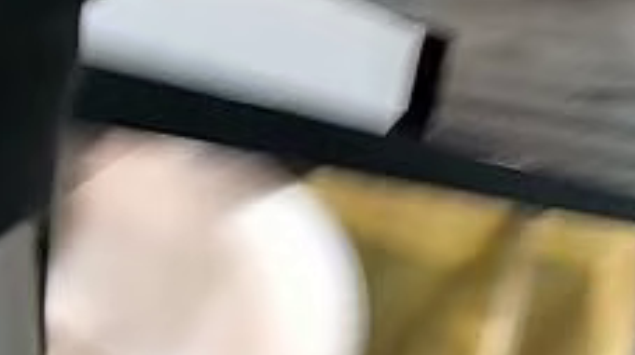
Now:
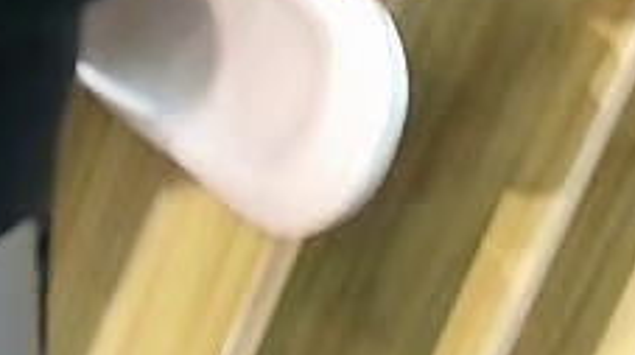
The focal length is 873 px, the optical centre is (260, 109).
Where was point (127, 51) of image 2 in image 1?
out of view
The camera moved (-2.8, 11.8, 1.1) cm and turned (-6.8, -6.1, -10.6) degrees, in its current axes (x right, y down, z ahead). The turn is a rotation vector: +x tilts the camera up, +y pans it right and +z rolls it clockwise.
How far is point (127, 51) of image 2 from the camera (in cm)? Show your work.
In image 1: out of view, so can't triangulate
Estimated depth ≈ 34.9 cm
